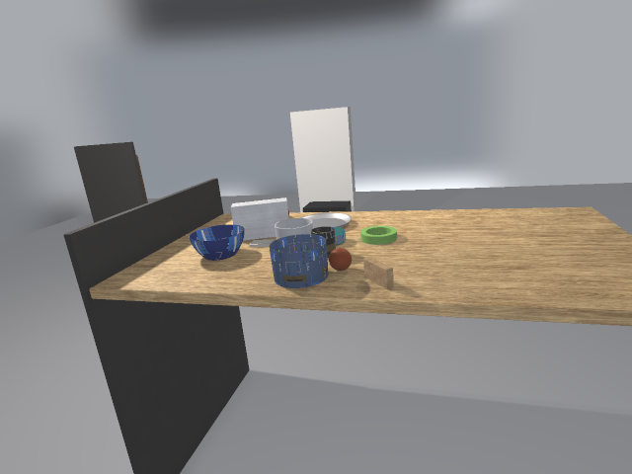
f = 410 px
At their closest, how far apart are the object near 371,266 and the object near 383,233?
8.6 in
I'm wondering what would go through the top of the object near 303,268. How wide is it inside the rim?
5.2 in
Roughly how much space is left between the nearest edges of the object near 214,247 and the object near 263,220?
1.6 in
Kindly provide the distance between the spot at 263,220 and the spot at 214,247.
9.0 in
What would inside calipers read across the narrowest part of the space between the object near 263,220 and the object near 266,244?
1.4 in
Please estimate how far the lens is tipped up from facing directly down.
72 deg
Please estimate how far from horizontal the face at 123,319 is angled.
90 deg
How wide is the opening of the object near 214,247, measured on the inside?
6.1 in
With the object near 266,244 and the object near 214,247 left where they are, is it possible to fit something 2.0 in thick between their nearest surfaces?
no
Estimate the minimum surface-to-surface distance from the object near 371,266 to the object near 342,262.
1.9 in
